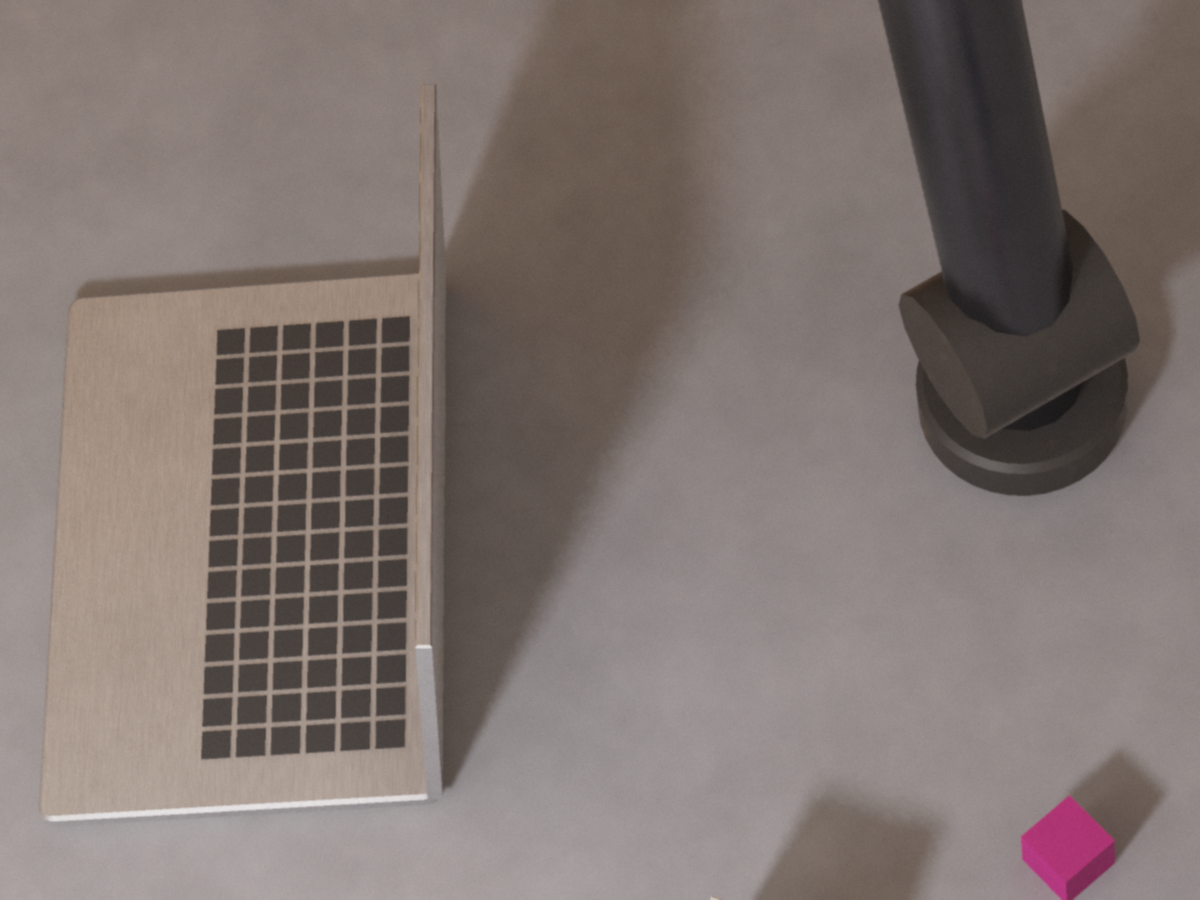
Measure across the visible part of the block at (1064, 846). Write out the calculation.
True size ≈ 4.3 cm
Opposite edges: (1039, 820), (1096, 879)
Size in pixels = √((1096 - 1039)² + (879 - 820)²) = 82 px
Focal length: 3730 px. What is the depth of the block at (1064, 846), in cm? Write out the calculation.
Distance = focal length · true size / size in pixels = 3730 · 4.3 / 82 = 195.6 cm
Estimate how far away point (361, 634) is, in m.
2.027
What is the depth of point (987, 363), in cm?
192.4
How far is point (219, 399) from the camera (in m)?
2.105
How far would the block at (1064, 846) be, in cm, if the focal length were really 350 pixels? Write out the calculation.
Distance = focal length · true size / size in pixels = 350 · 4.3 / 82 = 18.4 cm
